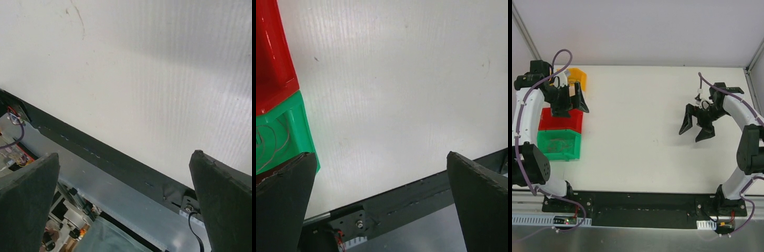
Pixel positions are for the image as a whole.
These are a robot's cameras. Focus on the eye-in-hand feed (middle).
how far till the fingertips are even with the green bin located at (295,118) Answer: 10.1 cm.
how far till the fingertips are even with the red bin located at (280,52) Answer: 12.6 cm.
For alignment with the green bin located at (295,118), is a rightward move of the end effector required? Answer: Nope.
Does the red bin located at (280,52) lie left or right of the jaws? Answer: Left.
